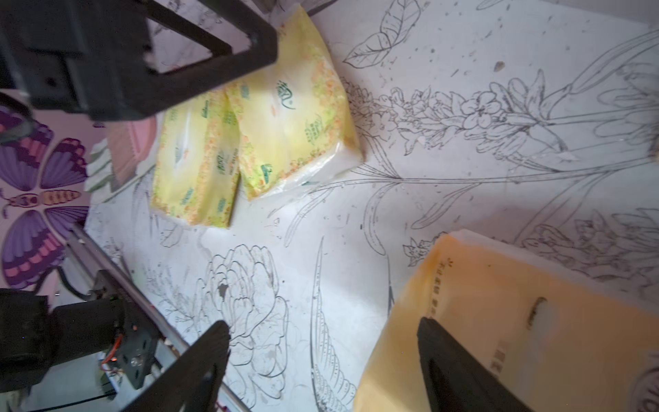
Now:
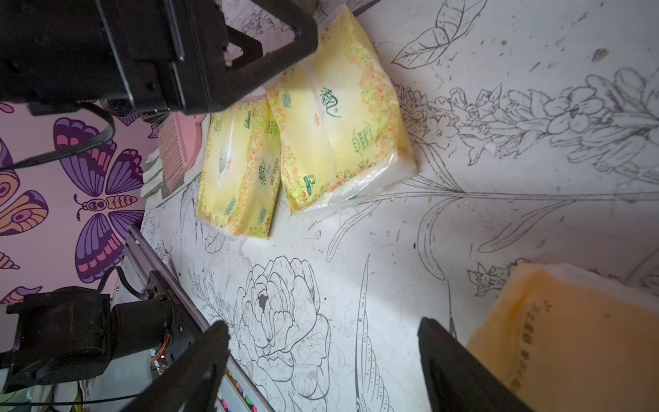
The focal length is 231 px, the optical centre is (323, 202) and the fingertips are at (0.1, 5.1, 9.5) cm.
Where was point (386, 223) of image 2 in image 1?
[338, 207]
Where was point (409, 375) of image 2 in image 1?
[356, 341]
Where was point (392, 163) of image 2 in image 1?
[339, 151]
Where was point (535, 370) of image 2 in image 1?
[441, 313]
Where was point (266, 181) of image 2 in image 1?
[225, 170]
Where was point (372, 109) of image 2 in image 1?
[323, 103]
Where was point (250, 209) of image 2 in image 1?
[208, 198]
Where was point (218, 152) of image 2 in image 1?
[174, 142]
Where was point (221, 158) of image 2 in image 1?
[177, 148]
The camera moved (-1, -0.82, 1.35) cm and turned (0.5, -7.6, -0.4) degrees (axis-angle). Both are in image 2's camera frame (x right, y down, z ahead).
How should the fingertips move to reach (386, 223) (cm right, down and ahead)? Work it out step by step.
Same point in image 1: (338, 207)
Lens distortion: small
Without the rotation = (338, 207) rotated by (-0.5, 7.6, 0.4) degrees = (369, 209)
Shift in x = 369 − 386 = -17 px
Pixels from centre = 369 − 323 = 46 px
Depth = (focal length × move right − pixels from centre × move ahead) ÷ shift = (231 × (-1) − 46 × 1.35) ÷ (-17) = (-231 − 62.1) ÷ (-17) = -293.1 ÷ (-17) = 17.2 cm
Right of the camera = (x − centre x) × depth ÷ focal length = (386 − 323) × 17.2 ÷ 231 = 4.7 cm
Down from the camera = (y − centre y) × depth ÷ focal length = (223 − 202) × 17.2 ÷ 231 = 1.6 cm
From the fingertips = (right, down, depth) − fingertips = (4.7, 1.6, 17.2) − (0.1, 5.1, 9.5) = (4.6, -3.5, 7.7) cm
Between the fingers? no
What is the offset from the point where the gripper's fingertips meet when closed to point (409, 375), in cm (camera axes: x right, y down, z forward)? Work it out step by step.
Same point in image 1: (356, 341)
Lens distortion: small
Without the rotation = (356, 341) rotated by (-0.5, 7.6, 0.4) degrees = (387, 348)
Shift in y = 348 − 375 = -27 px
Pixels from centre = 348 − 202 = 146 px
Depth = (focal length × move down − pixels from centre × move ahead) ÷ shift = (231 × (-0.82) − 146 × 1.35) ÷ (-27) = (-189.42 − 197.1) ÷ (-27) = -386.52 ÷ (-27) = 14.3 cm
Right of the camera ≈ 5.3 cm
Down from the camera ≈ 10.0 cm
From the fingertips = (right, down, depth) − fingertips = (5.3, 10.0, 14.3) − (0.1, 5.1, 9.5) = (5.2, 4.9, 4.8) cm
Between the fingers? no
